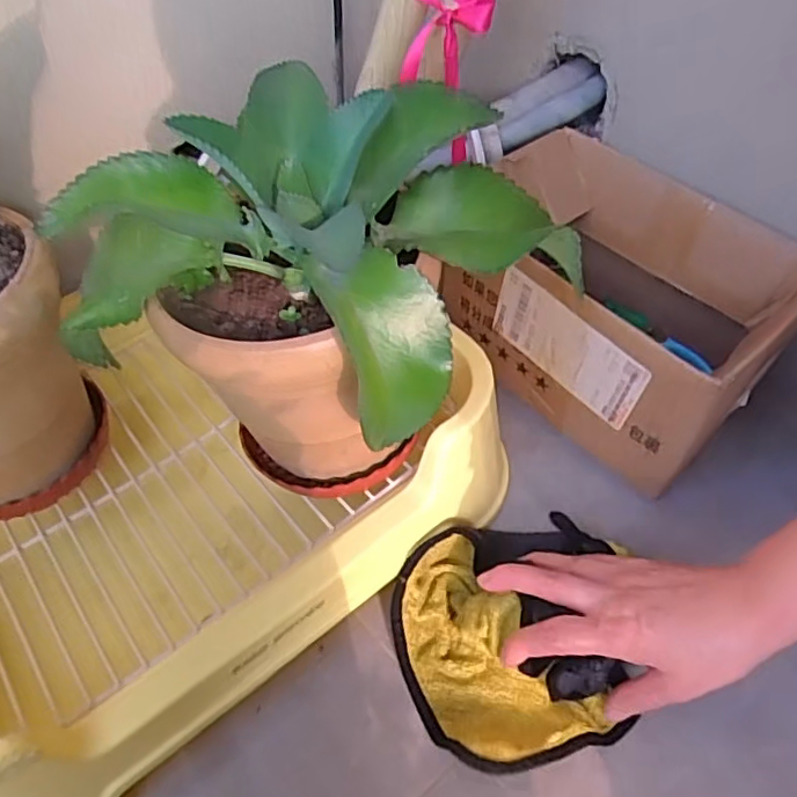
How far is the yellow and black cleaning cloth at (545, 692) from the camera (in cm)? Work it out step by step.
Endpoints: (513, 531), (513, 773)
Actual size ~ 15.9 cm
Apparent size = 773 - 531 = 242 px
Focal length ~ 670 px
Distance = focal length * actual size / apparent size = 670 * 15.9 / 242 = 44.0 cm
